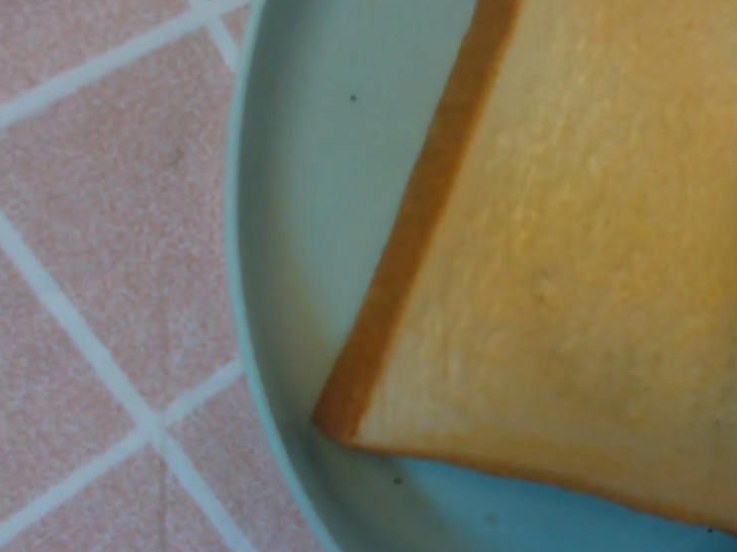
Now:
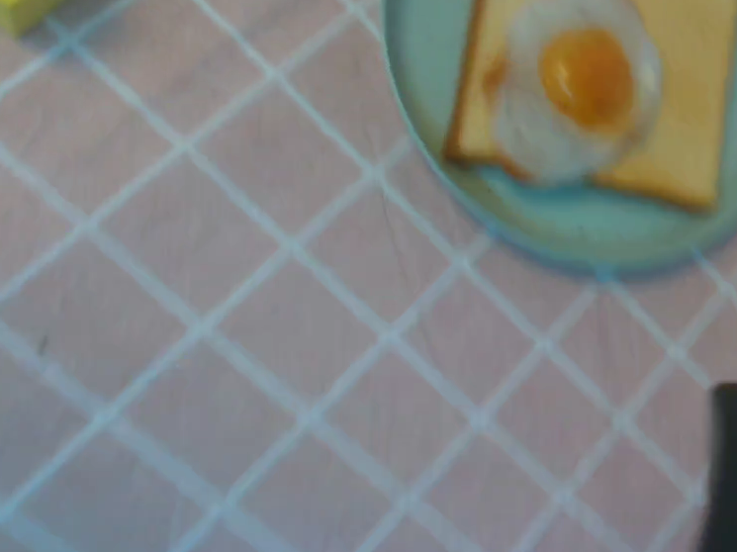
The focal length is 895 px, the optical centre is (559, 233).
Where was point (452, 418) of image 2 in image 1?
out of view
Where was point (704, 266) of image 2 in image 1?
out of view
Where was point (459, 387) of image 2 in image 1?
out of view
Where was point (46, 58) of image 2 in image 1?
out of view
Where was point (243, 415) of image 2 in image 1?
out of view
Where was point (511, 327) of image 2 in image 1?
out of view
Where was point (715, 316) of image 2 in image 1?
out of view
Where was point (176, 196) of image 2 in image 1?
out of view
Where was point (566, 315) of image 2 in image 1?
out of view
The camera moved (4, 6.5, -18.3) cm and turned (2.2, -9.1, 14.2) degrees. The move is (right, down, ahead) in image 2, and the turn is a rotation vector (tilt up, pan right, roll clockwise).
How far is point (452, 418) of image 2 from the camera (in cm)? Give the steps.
Same point in image 1: out of view, so can't triangulate
Estimated depth ≈ 33.6 cm
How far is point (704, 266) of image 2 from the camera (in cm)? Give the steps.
Same point in image 1: out of view, so can't triangulate
Estimated depth ≈ 39.4 cm
